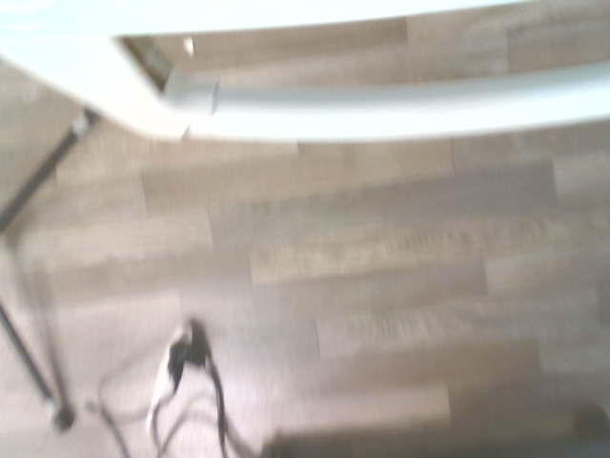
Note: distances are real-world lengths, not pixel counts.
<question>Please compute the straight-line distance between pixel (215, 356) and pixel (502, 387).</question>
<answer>around 48.8 cm</answer>
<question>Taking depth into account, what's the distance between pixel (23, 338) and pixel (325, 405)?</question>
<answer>around 53.7 cm</answer>
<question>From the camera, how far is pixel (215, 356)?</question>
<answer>around 100.0 cm</answer>
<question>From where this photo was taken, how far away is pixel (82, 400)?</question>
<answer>around 102.2 cm</answer>
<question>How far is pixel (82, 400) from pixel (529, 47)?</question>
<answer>around 95.4 cm</answer>
